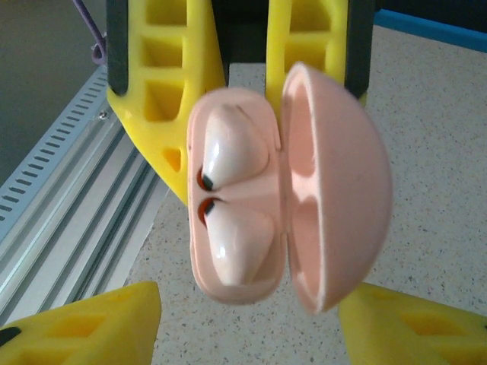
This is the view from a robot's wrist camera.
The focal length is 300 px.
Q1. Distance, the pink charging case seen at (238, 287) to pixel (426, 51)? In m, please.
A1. 0.617 m

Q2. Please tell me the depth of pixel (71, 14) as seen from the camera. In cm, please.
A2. 48.1 cm

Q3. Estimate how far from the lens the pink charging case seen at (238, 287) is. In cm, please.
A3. 6.1 cm

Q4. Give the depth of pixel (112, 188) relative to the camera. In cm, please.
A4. 33.4 cm

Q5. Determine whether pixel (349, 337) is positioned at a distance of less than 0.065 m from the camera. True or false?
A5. false

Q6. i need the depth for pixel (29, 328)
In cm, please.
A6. 6.3 cm

